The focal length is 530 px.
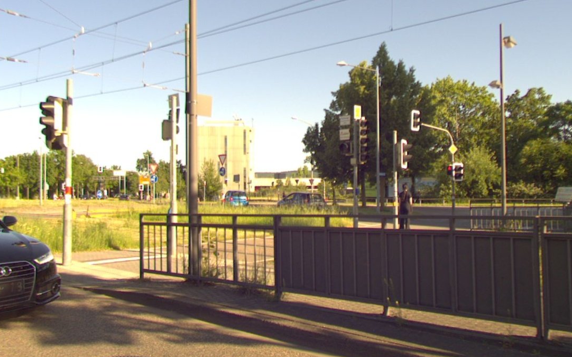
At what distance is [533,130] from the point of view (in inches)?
2865

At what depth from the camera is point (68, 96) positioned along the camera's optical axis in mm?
9933

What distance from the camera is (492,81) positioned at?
16.1m

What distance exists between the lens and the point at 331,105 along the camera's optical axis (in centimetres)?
5100

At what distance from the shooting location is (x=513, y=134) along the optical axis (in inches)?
2641

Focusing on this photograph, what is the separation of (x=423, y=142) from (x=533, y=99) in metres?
39.7

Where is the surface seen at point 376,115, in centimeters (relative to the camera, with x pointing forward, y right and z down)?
(3569, 614, -415)

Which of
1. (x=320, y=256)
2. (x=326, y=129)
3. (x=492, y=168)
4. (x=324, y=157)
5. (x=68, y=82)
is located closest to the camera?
(x=68, y=82)

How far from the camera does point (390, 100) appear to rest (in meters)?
43.0

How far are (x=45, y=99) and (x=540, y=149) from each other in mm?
62282

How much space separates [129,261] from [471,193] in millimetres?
58895

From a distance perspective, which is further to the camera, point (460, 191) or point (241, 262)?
point (460, 191)

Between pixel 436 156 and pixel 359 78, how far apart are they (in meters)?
8.33

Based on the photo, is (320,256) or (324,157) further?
(324,157)

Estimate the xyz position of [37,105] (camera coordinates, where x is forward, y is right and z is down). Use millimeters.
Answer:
(9596, -4535, -1283)

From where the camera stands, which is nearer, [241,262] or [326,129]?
[241,262]

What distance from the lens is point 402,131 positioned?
37.9 m

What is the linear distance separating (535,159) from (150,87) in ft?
173

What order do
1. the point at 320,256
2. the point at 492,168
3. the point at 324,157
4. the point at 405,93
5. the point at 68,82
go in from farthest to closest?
the point at 492,168
the point at 324,157
the point at 405,93
the point at 320,256
the point at 68,82

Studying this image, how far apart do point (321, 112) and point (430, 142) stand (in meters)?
14.0

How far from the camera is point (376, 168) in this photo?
4076 cm

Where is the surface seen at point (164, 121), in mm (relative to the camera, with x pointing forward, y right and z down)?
(11963, -2765, -1266)

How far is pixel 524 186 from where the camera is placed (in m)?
61.0
